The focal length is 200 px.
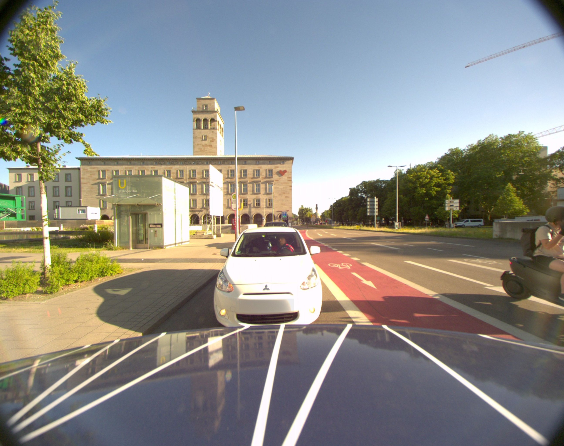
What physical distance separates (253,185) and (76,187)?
5245 centimetres

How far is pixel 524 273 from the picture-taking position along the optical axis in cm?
331

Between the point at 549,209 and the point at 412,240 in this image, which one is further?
the point at 549,209

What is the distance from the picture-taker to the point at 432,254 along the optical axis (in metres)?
9.16

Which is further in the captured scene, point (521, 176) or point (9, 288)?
point (521, 176)

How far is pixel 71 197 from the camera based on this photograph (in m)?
58.3

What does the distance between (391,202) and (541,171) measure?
4609 centimetres

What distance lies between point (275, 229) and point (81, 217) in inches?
2123

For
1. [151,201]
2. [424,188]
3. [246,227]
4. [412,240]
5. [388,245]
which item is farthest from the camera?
[424,188]

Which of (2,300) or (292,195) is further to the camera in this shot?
(292,195)

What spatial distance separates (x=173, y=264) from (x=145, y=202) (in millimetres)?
5227

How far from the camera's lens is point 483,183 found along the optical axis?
51190 millimetres

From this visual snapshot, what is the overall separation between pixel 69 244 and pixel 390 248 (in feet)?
66.1

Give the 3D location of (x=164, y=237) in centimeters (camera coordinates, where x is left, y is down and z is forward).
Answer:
(687, 70, 1151)

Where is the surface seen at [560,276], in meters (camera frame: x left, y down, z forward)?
(-4.04, 0.74, 2.88)

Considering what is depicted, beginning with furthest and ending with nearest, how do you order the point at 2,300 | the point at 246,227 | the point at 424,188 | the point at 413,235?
the point at 424,188 > the point at 246,227 > the point at 413,235 > the point at 2,300

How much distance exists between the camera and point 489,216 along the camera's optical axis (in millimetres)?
60394

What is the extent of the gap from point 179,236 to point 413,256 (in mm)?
13543

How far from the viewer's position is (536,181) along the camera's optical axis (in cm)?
4930

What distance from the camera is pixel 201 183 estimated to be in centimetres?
5555

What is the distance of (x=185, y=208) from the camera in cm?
1409

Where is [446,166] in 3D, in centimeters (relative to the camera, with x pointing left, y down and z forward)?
(-5467, -1980, 6633)

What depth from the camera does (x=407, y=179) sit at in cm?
5537
